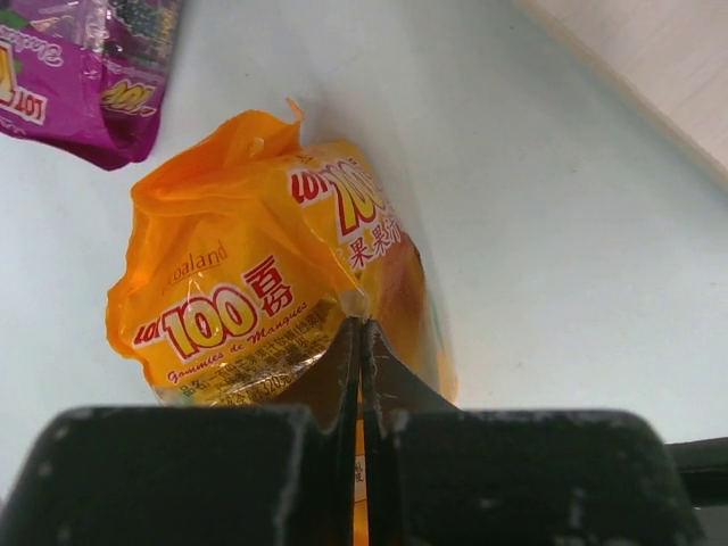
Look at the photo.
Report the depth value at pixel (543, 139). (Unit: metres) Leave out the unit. 0.200
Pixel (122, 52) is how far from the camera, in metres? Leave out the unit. 0.195
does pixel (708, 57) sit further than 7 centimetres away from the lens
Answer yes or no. yes
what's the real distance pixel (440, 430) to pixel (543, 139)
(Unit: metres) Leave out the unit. 0.196
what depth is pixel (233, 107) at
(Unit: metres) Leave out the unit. 0.236
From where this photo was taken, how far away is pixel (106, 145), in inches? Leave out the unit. 8.3
